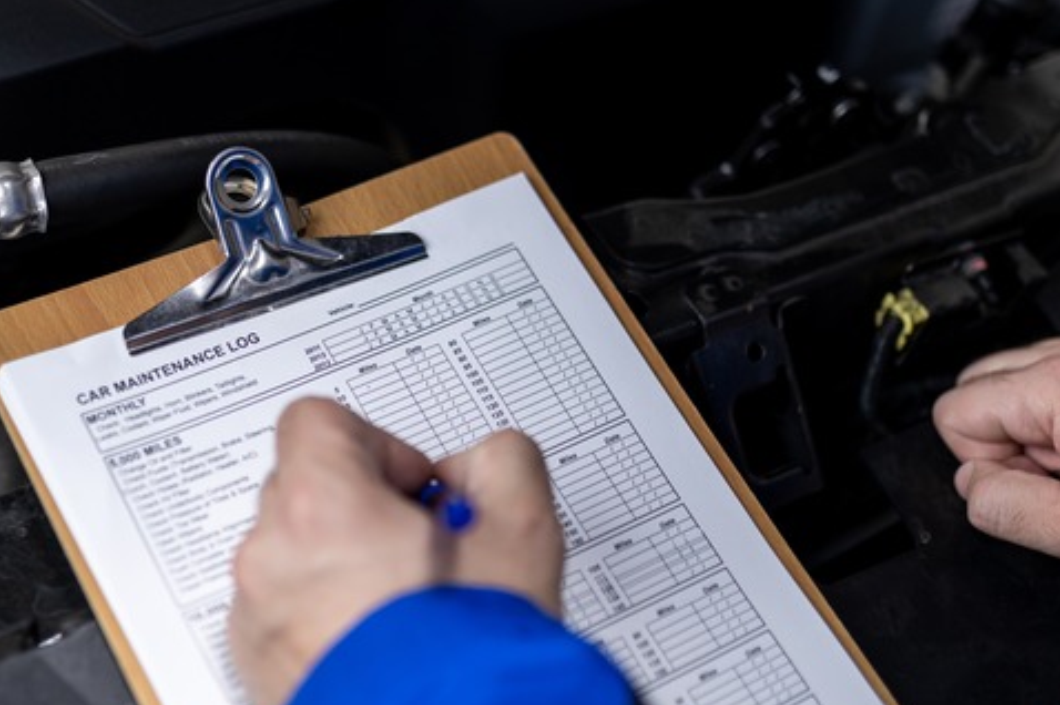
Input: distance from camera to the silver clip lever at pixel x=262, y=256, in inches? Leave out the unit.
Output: 37.5
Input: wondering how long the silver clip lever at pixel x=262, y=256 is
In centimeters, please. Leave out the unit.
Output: 11.8
